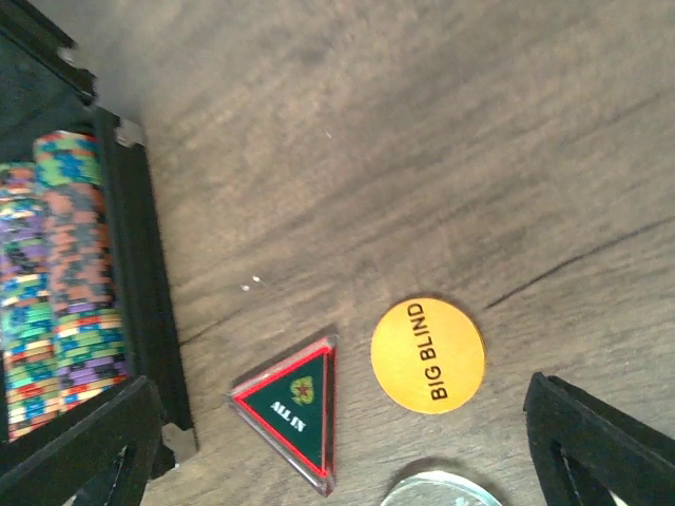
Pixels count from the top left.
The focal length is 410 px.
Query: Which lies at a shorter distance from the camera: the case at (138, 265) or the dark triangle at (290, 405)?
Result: dark triangle
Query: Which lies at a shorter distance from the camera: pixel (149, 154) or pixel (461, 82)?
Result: pixel (461, 82)
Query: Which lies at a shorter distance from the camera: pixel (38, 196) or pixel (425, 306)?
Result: pixel (425, 306)
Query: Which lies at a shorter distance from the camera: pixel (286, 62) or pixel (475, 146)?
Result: pixel (475, 146)
